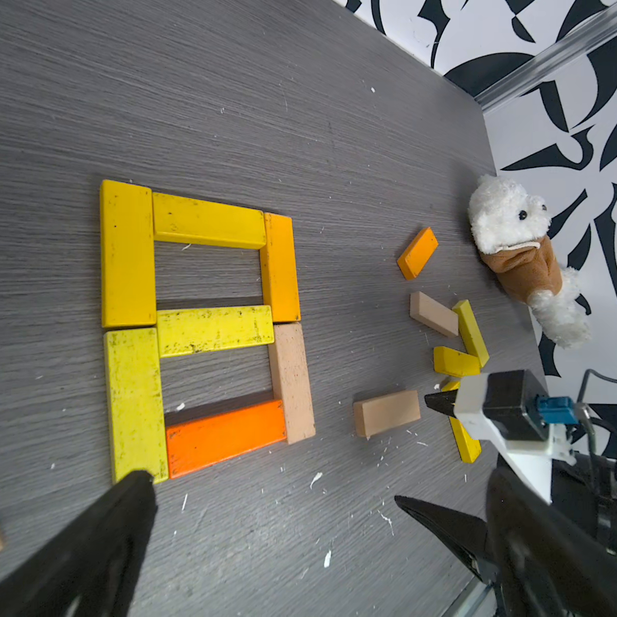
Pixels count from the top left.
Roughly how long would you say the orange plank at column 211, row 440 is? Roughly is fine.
9cm

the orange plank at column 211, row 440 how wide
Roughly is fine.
3cm

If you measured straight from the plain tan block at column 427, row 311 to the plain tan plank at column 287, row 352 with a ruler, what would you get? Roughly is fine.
22cm

